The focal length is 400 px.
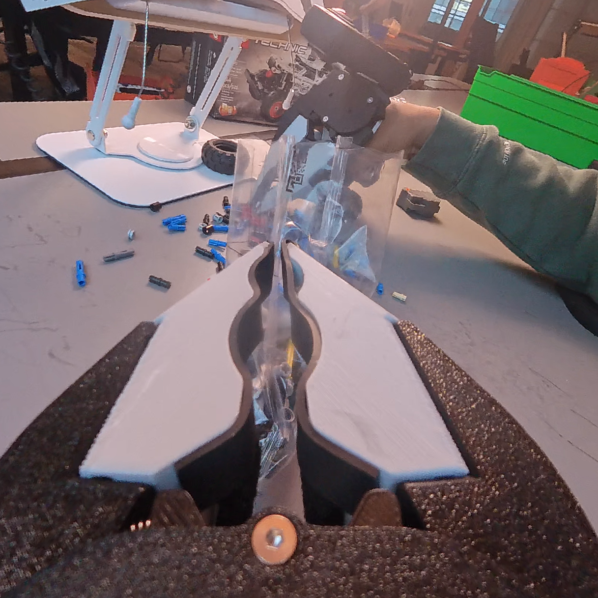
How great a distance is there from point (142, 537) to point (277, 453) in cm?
14.0

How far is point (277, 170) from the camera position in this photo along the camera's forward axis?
6.07 inches

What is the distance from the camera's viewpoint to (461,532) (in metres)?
0.058

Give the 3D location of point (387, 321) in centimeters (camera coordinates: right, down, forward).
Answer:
(2.1, 0.5, 9.7)

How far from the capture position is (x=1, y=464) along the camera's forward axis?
6.6 centimetres

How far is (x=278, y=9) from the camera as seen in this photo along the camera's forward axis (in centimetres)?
38.8

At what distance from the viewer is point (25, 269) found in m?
0.262

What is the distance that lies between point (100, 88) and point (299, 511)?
39.2cm

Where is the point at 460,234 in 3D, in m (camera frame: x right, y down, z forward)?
(0.208, -0.086, 0.523)

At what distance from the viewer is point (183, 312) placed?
99mm

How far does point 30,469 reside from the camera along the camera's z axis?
0.207 ft

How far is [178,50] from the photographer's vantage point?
7.339ft

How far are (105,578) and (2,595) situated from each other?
0.047 ft

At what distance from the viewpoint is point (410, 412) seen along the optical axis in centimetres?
7.6

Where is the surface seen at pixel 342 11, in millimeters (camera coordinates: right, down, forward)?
(73, -498, 672)
